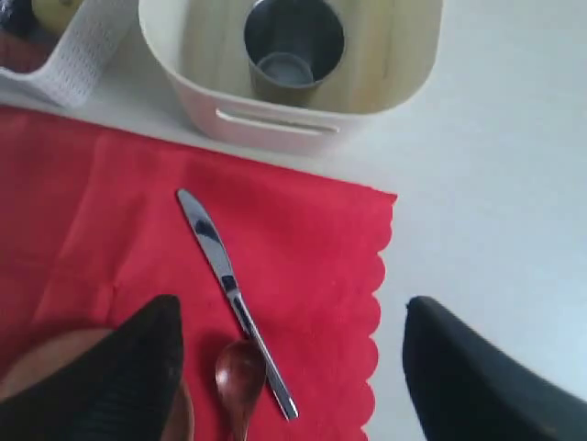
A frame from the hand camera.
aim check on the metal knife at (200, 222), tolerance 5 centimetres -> no
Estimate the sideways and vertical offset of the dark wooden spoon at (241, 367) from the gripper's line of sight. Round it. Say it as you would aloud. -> left four centimetres, then down seventeen centimetres
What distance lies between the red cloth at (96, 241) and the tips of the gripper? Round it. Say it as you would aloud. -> twenty-nine centimetres
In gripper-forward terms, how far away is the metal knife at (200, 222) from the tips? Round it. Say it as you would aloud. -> twenty-four centimetres
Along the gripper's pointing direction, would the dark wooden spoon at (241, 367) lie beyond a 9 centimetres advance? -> yes
